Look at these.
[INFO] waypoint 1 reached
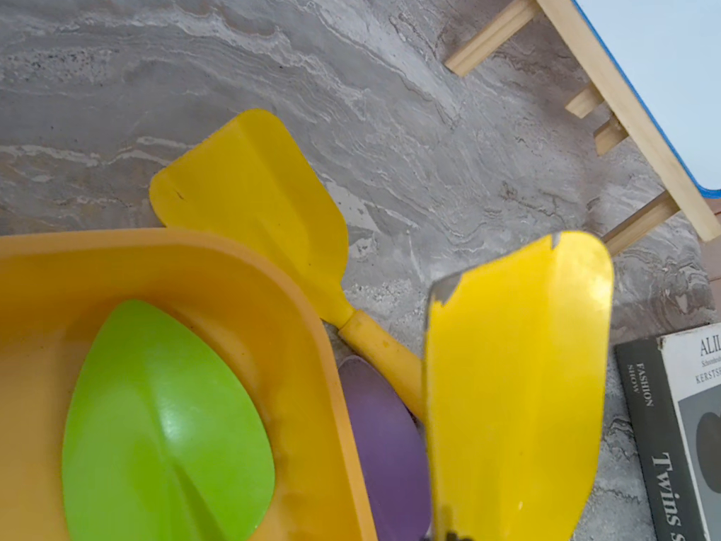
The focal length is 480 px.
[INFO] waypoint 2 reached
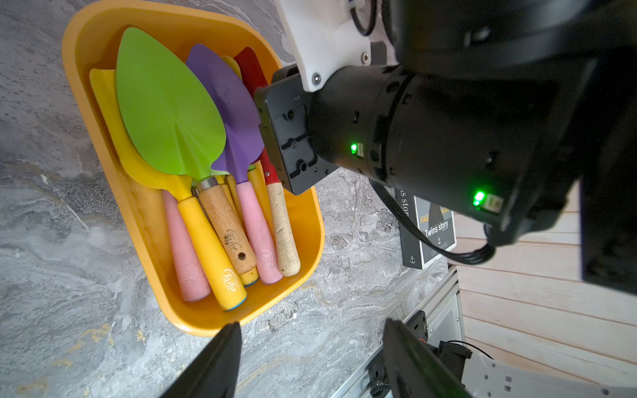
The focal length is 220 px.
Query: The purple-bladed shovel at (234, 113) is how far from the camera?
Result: 7.9 in
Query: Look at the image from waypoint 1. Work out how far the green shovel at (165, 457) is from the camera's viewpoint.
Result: 7.5 in
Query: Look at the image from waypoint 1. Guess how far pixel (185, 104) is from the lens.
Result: 9.6 in
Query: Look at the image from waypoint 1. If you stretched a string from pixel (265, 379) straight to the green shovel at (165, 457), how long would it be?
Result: 1.7 in
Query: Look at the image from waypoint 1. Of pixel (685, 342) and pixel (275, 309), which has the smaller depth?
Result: pixel (275, 309)
